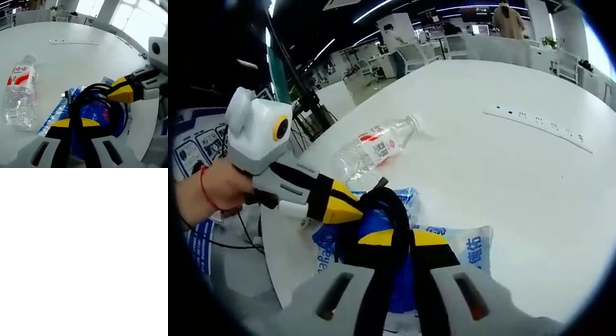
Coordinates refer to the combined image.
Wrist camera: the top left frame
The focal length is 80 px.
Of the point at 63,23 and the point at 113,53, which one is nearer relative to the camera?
the point at 113,53

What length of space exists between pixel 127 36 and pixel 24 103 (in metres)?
2.68

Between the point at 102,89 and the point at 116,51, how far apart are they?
49.9 cm

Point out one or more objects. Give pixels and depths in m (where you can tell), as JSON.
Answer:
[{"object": "white power strip", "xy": [74, 42], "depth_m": 0.341}, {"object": "black cable", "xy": [83, 98]}, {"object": "clear plastic bottle", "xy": [20, 96]}, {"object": "white table", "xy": [77, 59], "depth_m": 0.258}]

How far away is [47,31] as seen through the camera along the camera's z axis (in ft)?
1.17

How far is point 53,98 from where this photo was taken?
0.15 meters

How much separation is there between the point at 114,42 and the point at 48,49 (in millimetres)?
728

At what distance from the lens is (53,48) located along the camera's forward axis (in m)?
0.26

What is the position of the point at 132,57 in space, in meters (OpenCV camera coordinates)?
(0.471, -0.246, 0.607)

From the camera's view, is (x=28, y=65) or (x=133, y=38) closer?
(x=28, y=65)

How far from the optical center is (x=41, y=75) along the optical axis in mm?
171

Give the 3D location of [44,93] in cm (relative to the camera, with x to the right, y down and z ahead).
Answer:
(-8.3, 2.1, 14.8)

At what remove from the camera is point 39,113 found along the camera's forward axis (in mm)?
121

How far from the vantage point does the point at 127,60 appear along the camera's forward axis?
0.48 metres

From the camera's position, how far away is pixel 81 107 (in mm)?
134

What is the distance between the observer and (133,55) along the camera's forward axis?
70.4 centimetres

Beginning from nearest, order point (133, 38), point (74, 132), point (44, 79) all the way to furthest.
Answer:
1. point (74, 132)
2. point (44, 79)
3. point (133, 38)

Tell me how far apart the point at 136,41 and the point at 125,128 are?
8.054 feet
